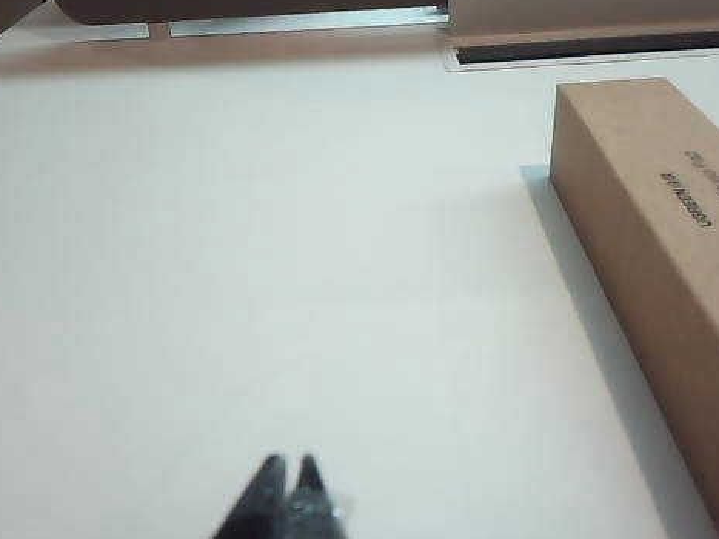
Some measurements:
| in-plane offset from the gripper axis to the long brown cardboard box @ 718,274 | right: 14.1 cm, down: 7.1 cm |
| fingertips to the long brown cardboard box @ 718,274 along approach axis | 15.2 cm |
